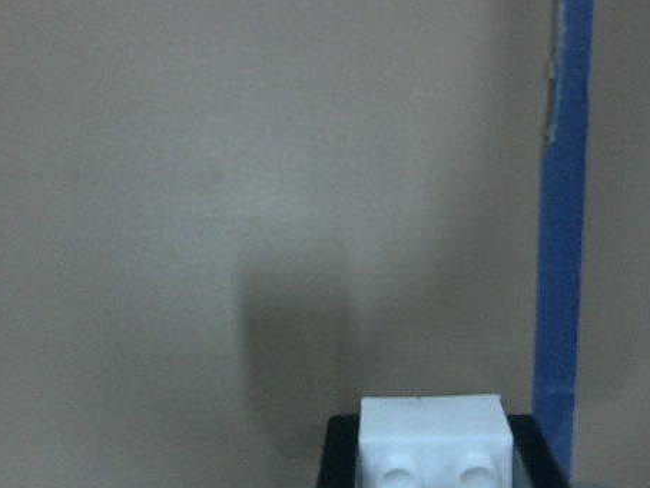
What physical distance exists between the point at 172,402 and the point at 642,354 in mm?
111

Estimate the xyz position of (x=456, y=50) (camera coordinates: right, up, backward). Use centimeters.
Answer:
(2.8, 4.2, -13.9)

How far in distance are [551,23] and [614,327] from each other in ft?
0.23

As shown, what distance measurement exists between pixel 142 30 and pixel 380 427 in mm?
99

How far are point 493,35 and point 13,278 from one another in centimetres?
12.1

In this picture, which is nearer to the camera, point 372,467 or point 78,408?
point 372,467

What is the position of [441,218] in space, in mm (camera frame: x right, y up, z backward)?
(26, 6, -148)

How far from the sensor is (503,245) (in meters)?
0.15

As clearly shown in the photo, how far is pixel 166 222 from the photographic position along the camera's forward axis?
153mm

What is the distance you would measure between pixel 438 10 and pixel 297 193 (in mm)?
50

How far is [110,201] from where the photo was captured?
6.02 inches

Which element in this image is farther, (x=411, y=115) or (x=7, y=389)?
(x=7, y=389)

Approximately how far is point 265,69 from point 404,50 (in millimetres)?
30

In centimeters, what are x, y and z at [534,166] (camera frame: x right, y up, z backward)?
(4.6, 1.7, -14.3)

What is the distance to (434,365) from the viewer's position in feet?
0.51

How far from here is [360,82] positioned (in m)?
0.14

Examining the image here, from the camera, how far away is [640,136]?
140 mm

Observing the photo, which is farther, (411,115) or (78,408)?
(78,408)

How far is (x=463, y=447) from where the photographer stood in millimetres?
139

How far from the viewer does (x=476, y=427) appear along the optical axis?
142mm

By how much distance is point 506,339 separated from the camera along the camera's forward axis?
0.502 feet
